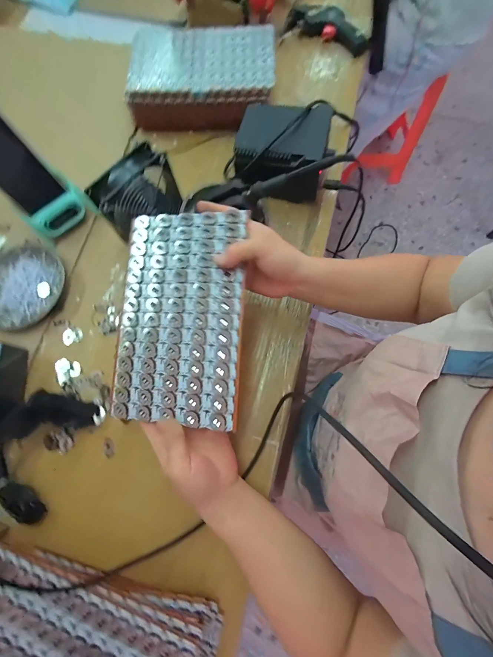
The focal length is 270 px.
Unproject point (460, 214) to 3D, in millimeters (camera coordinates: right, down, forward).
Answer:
(1102, -590, 1400)

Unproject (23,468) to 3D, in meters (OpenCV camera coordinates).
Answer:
(-0.300, 0.189, 0.365)

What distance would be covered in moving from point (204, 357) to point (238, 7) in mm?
664

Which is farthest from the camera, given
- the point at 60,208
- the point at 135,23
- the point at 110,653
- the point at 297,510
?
the point at 135,23

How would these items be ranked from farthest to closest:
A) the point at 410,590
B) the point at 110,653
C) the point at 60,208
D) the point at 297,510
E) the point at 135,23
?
the point at 135,23 → the point at 297,510 → the point at 60,208 → the point at 110,653 → the point at 410,590

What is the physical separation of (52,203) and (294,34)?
630 mm

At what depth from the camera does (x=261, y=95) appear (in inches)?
18.47

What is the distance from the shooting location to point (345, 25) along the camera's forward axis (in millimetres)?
576

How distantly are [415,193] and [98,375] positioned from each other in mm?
1759

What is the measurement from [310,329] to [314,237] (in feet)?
0.551

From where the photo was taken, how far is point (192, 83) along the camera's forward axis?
458 mm

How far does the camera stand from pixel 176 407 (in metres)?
0.302

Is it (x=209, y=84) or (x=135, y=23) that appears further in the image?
(x=135, y=23)

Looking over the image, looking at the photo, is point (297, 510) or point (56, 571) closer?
point (56, 571)

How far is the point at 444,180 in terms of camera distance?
1.480m

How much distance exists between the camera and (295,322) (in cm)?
51.7

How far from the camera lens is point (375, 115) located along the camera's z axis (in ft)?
3.606

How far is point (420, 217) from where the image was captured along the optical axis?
1400 millimetres

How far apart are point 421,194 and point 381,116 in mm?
557

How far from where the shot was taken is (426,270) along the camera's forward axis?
1.191 ft

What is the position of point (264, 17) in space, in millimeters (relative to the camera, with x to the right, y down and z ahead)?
(34, -600, 524)

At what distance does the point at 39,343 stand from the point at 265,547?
41.8cm

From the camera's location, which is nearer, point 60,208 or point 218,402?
point 218,402
